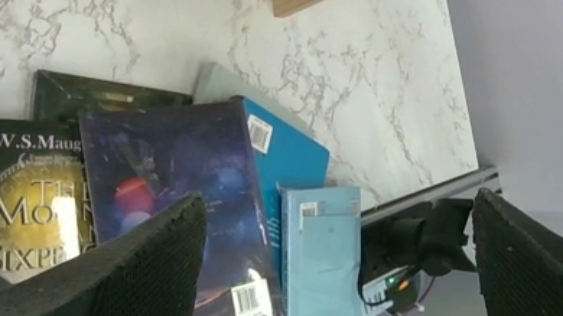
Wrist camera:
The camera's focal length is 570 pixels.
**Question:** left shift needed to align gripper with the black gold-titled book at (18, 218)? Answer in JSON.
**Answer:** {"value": true}

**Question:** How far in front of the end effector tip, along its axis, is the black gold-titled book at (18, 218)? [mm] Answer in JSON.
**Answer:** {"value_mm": 148}

